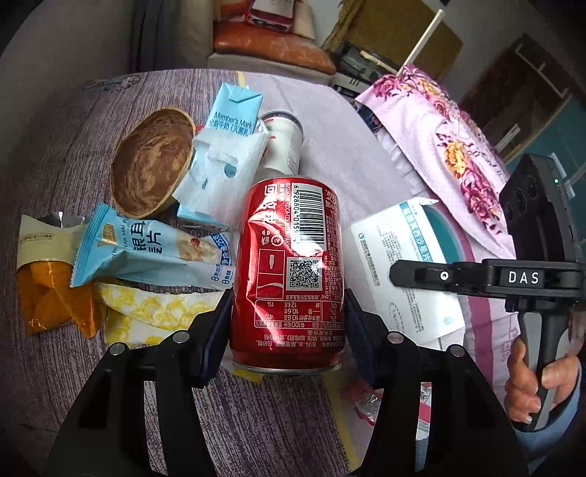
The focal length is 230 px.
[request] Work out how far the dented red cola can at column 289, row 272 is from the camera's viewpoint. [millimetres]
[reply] Roughly 95 millimetres from the viewpoint.
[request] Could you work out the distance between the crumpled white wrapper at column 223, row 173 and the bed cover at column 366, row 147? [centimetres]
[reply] About 30.4 centimetres.
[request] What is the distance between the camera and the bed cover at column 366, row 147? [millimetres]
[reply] Around 348 millimetres.
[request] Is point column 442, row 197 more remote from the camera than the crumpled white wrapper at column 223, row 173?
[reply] Yes
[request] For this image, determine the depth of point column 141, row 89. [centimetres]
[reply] It's roughly 24.1 centimetres from the lens.
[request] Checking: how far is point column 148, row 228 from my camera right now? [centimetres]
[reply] 12.6 centimetres.
